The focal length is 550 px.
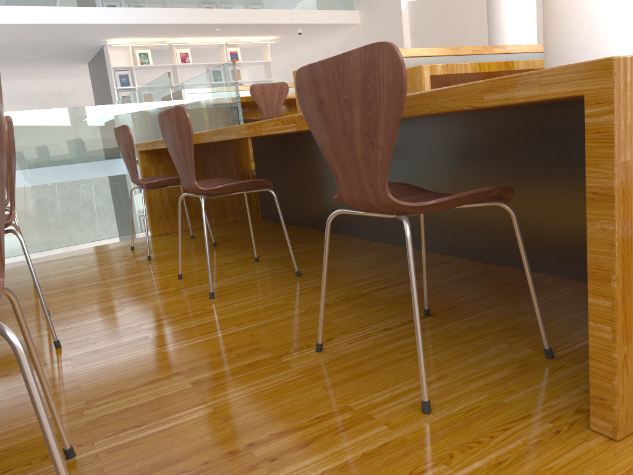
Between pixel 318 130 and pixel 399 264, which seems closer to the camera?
pixel 318 130

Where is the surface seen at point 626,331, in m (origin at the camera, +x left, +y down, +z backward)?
(-0.49, 0.15, -0.87)

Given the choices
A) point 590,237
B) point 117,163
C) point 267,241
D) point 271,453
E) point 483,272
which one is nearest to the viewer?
point 590,237

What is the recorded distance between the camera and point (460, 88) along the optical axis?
1.04m

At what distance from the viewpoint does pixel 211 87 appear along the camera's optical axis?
14.1 feet

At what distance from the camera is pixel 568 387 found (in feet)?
3.56

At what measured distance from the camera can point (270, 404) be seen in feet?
3.77

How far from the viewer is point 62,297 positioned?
2.26 metres

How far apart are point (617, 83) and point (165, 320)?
1.45 metres

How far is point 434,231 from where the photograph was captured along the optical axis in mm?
2278

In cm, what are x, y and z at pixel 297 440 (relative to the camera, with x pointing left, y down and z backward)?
(4, 37, -101)

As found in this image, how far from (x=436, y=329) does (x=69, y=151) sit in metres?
2.70

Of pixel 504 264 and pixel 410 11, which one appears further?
pixel 410 11

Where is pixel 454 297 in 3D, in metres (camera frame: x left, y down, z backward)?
(-0.43, 0.19, -1.70)

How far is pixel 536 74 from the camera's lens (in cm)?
89

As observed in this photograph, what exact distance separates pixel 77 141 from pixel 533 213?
2691 mm

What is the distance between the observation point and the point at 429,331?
4.77ft

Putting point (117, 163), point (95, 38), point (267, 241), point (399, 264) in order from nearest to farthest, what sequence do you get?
point (399, 264)
point (267, 241)
point (117, 163)
point (95, 38)

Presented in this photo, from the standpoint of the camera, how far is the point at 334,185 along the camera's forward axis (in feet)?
9.51

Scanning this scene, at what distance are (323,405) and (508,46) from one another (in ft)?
9.86

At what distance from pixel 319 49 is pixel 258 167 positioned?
26.5 feet

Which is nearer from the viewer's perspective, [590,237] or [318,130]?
[590,237]

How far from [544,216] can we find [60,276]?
2191 mm
